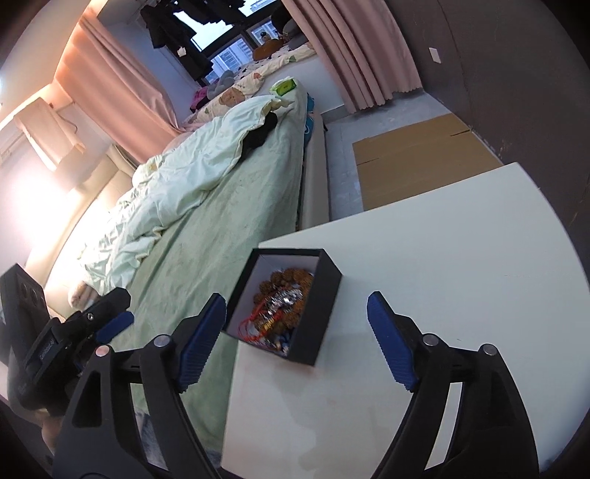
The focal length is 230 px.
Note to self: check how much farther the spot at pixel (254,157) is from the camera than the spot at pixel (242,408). 19.1 inches.
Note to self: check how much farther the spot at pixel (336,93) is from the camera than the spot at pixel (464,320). 50.0 inches.
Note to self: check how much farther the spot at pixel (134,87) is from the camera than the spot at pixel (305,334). 39.7 inches.
